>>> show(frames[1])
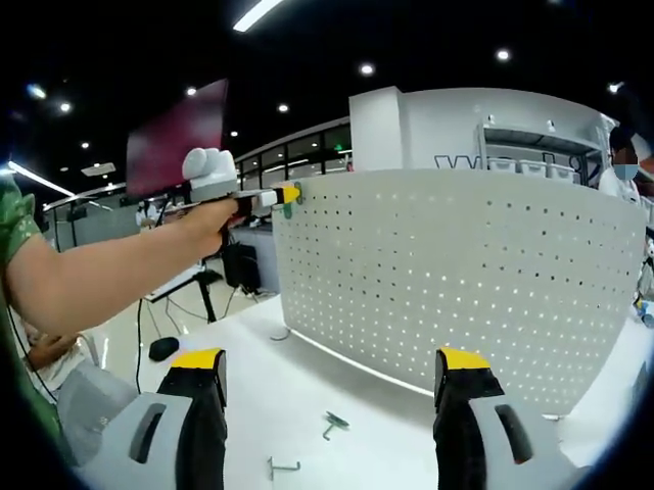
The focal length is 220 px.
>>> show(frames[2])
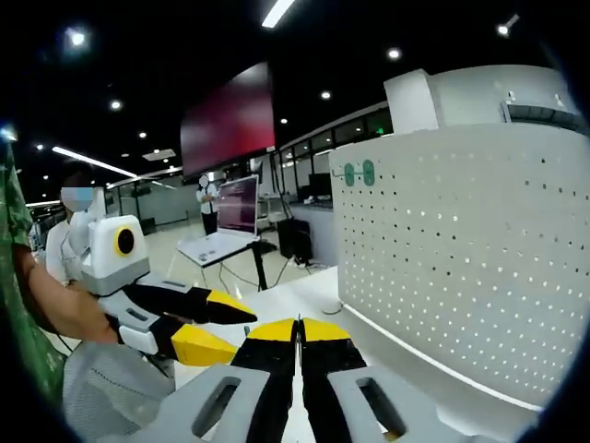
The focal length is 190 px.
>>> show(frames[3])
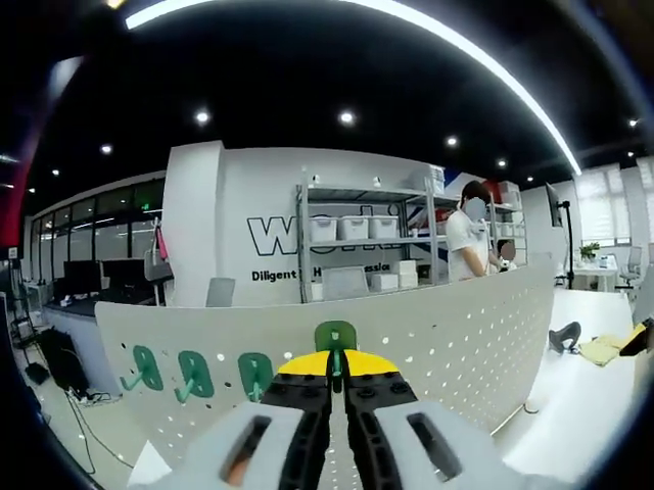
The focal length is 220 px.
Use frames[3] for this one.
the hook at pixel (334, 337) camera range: 12 centimeters
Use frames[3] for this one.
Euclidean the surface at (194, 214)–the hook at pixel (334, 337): 245 centimeters
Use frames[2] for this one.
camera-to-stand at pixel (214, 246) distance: 73 centimeters
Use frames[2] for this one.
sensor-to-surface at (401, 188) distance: 26 centimeters
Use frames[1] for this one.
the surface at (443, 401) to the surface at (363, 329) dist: 32 centimeters
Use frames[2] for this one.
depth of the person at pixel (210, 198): 362 centimeters
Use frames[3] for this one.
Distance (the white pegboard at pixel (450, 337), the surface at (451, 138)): 357 centimeters
